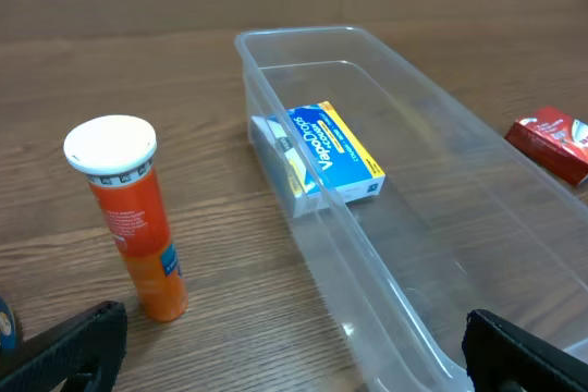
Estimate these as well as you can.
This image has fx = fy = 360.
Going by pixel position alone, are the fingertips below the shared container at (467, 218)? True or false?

true

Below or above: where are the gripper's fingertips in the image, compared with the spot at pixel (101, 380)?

above

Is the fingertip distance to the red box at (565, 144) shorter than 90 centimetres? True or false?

true

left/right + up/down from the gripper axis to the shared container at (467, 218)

14.1 centimetres right / 6.9 centimetres down

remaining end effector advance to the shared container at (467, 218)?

17.8 centimetres

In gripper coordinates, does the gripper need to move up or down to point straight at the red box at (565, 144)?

down

